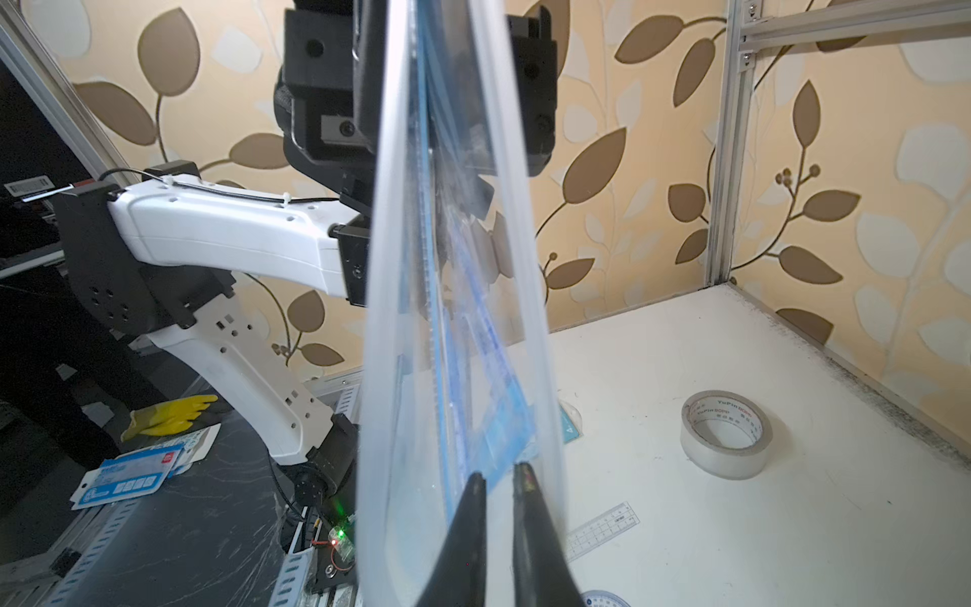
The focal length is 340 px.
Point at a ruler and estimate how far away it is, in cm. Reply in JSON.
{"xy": [618, 519], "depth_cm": 41.1}
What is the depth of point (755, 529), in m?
0.370
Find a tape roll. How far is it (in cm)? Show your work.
Position in the image: (730, 451)
Opposite edges: (715, 475), (733, 393)
Apparent size = √((733 - 715)² + (475 - 393)²) = 84 px
True size ≈ 10.3 cm
Distance = focal length × true size / apparent size = 340 × 10.3 / 84 = 41.7 cm
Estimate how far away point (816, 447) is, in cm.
42.3
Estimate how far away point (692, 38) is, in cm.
56.8
